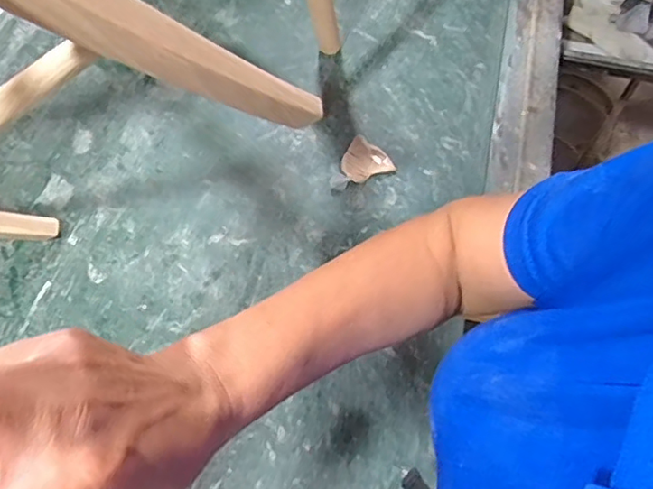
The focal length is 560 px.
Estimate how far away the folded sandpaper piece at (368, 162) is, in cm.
76.4
